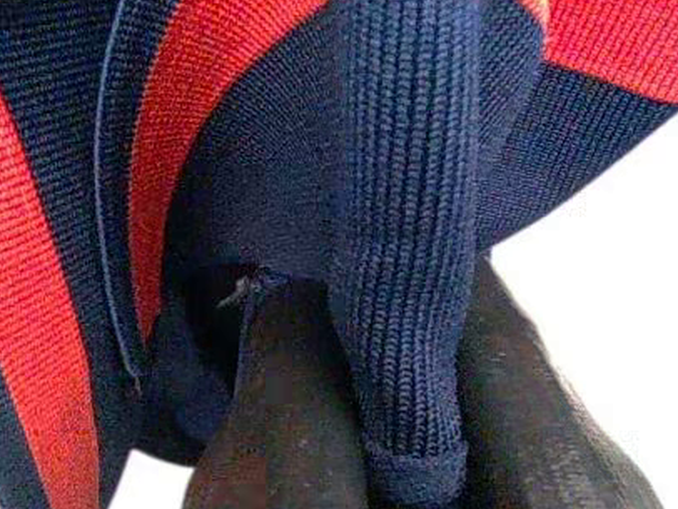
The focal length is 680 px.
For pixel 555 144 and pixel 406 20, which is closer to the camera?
pixel 406 20

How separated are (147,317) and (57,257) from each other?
2.6 centimetres

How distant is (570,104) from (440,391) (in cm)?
4.7

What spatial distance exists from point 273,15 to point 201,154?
0.025 metres

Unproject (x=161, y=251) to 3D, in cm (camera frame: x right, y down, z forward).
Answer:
(-2.8, 0.0, 10.4)

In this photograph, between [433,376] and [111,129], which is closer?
[433,376]

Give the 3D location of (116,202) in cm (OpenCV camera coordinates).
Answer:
(-3.0, -0.7, 9.0)

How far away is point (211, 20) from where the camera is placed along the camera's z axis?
7.6 cm

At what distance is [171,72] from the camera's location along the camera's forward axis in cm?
8.1

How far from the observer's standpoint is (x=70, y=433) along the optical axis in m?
0.103

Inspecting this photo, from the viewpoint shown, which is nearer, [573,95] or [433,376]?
[433,376]

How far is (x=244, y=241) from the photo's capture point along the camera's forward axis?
0.330 feet

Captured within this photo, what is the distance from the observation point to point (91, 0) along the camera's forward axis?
0.078 m

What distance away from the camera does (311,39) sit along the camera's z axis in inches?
2.90

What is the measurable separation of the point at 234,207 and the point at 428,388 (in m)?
0.046

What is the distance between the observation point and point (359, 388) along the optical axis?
63 millimetres

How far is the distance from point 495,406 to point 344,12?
0.037m

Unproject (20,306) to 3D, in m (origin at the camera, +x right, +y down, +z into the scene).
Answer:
(-0.041, 0.007, 0.084)

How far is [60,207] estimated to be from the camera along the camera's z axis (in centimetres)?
8.4

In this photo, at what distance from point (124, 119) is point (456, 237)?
0.048m

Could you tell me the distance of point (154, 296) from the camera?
108 millimetres
